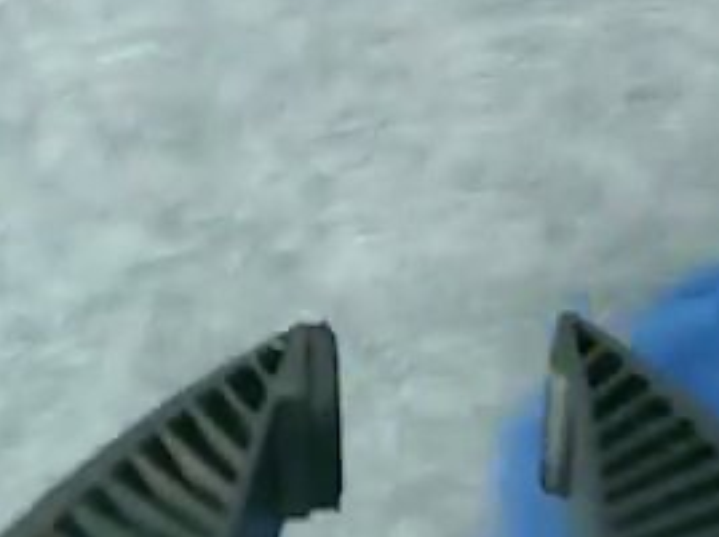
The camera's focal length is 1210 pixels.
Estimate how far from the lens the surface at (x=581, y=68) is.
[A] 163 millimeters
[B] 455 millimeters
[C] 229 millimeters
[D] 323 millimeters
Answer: C
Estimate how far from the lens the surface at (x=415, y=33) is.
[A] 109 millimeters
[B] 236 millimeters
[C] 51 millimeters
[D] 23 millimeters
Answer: B
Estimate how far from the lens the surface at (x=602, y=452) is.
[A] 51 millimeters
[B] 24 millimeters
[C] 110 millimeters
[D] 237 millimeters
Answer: C
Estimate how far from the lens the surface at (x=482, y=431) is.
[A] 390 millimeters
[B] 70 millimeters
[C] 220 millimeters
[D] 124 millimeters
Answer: C
